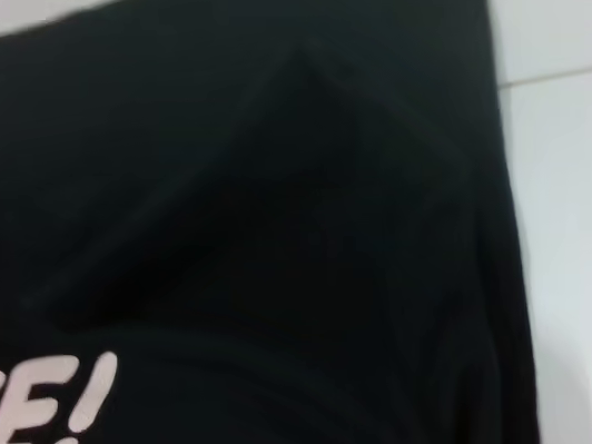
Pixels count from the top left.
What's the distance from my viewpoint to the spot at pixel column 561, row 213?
Somewhere near 10.5 inches.
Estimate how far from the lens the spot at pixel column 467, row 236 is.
I'd say 11.0 inches.
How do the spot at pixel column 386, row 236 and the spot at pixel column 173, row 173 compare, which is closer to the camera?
The spot at pixel column 386, row 236, by the look of it.
